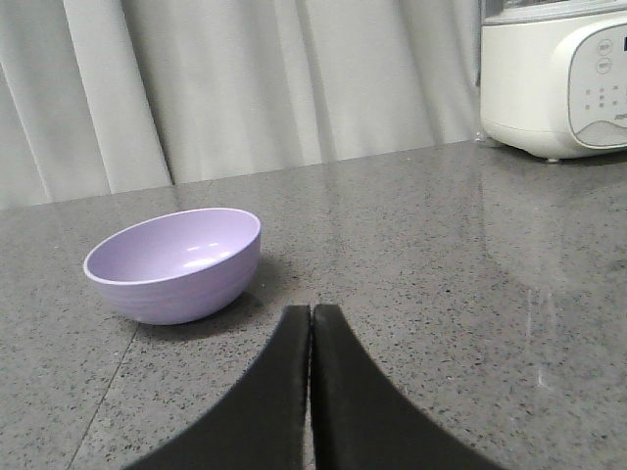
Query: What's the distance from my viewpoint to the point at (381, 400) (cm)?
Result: That's 7.6 centimeters.
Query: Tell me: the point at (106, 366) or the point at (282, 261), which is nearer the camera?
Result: The point at (106, 366) sits closer.
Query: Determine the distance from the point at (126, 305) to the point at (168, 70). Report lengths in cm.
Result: It comes to 48.7 centimeters.
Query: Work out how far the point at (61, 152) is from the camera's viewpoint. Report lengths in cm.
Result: It's roughly 73.6 centimeters from the lens.
